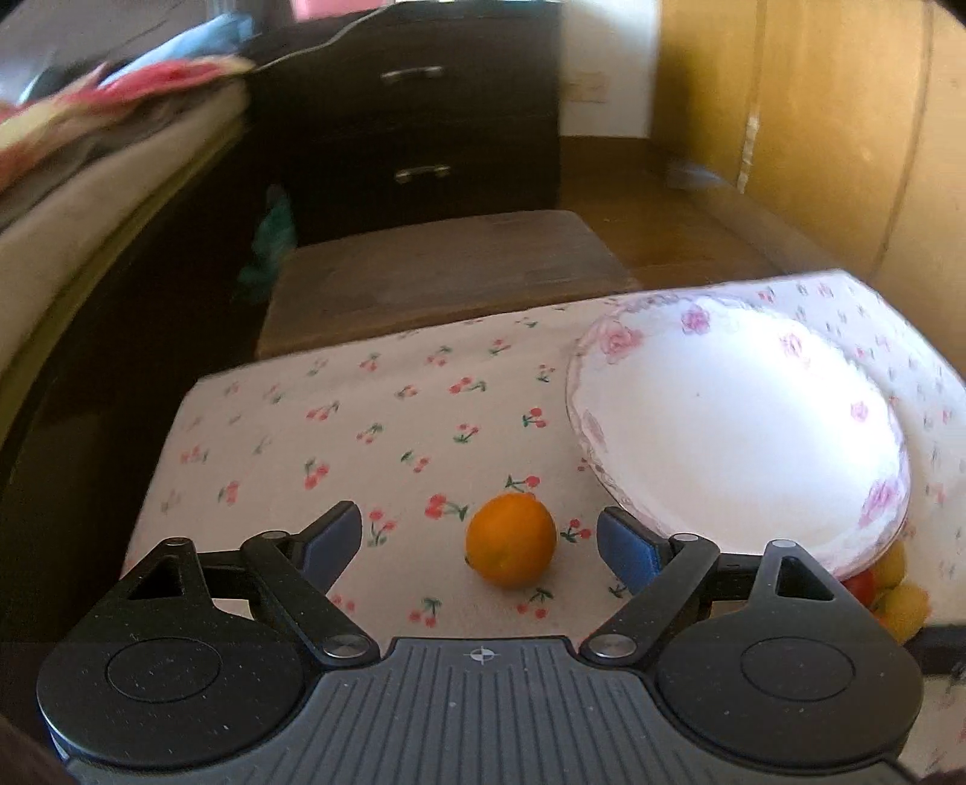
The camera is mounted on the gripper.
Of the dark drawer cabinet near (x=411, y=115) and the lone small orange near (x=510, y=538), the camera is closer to the lone small orange.
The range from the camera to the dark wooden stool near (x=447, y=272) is 13 in.
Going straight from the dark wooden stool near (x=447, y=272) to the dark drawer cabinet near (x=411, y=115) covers 22 in.
